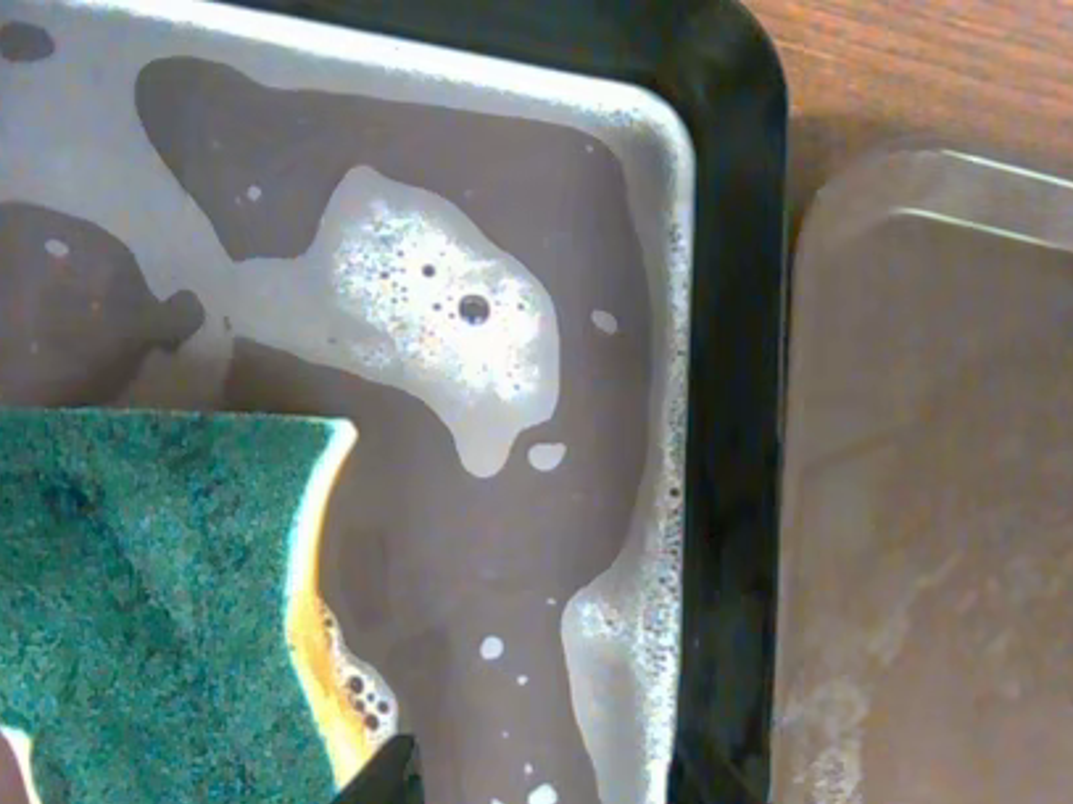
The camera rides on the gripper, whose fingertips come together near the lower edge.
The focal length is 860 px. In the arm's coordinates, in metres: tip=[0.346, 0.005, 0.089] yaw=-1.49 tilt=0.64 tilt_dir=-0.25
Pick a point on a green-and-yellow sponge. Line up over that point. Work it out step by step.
Green-and-yellow sponge: pixel (141, 633)
Spot straight below the gripper: (443, 690)
Offset right in the picture ≈ -0.057 m
Offset up in the picture ≈ 0.013 m
Picture right, in the arm's axes = (cos(yaw), sin(yaw)) = (cos(-1.49), sin(-1.49)) = (0.081, -0.997)
Picture up, in the arm's axes = (-sin(yaw), cos(yaw)) = (0.997, 0.081)
Move = offset right × picture right + offset up × picture up = -0.057 × (0.081, -0.997) + 0.013 × (0.997, 0.081) = (0.008, 0.058) m
Target = tip + move = (0.346, 0.005) + (0.008, 0.058) = (0.354, 0.063) m
Distance to move = √(0.008² + 0.058²) = 0.059 m
Lined up to begin with (within 0.02 m)? 0.059 ≥ 0.02, so no
